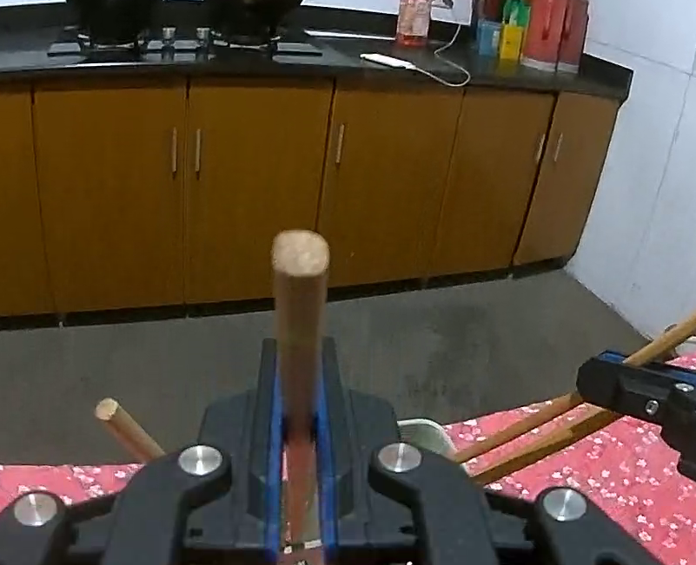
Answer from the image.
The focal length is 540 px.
Compute the depth of pixel column 361, row 443 in camera coordinates.
(A) 0.3 ft
(B) 0.1 ft
Answer: A
Between pixel column 122, row 179 and pixel column 647, row 146, which is further from where the shot was taken?
(A) pixel column 647, row 146
(B) pixel column 122, row 179
Answer: A
How far away from the viewer does pixel column 596, row 333 sit?
(A) 6.0 ft
(B) 1.0 ft
(C) 1.8 ft
(D) 3.3 ft
Answer: A
Camera-to-pixel column 262, row 99 range?
(A) 4.2 ft
(B) 2.9 ft
Answer: A
Relative to the camera, is pixel column 268, row 387 farther off than pixel column 521, row 552?
(A) No
(B) Yes
Answer: B
What's the distance between pixel column 122, row 179 and pixel column 521, row 552?
(A) 4.4 ft
(B) 2.8 ft
Answer: A
Give the 3D distance separating pixel column 647, row 146 and pixel column 596, row 333.
(A) 4.6 ft
(B) 2.3 ft
(C) 17.8 ft
(D) 9.0 ft
Answer: B
How far do you reckon pixel column 268, row 387 is from pixel column 262, row 99?
(A) 2.5 ft
(B) 1.5 ft
(C) 7.0 ft
(D) 4.2 ft
Answer: D
